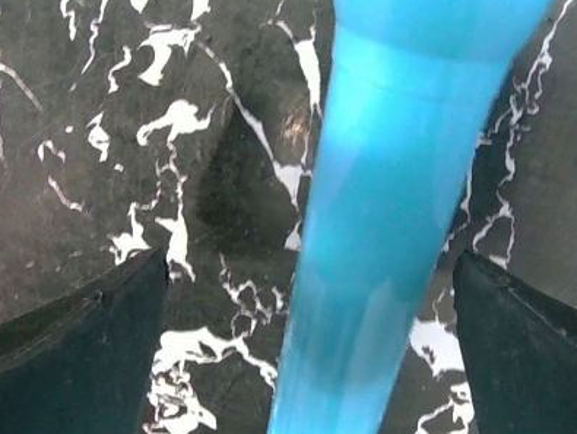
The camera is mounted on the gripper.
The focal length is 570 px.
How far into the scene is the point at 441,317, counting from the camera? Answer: 17.3 centimeters.
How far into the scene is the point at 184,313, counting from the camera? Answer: 19.0 centimeters.
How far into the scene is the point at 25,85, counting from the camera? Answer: 16.4 centimeters.
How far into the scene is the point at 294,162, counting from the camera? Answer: 15.9 centimeters.
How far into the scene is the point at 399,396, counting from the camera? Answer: 19.0 centimeters.
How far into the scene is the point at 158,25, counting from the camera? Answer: 14.9 centimeters.
